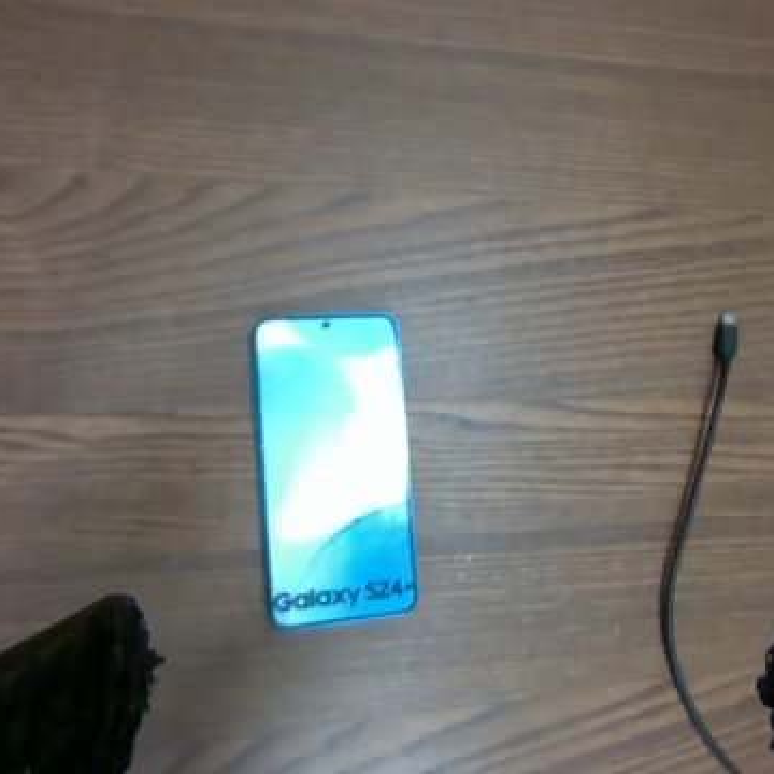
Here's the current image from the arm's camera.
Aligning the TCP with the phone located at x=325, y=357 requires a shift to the left.
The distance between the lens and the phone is 366 millimeters.
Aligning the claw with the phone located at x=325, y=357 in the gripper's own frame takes 77 millimeters to the left and 74 millimeters down.
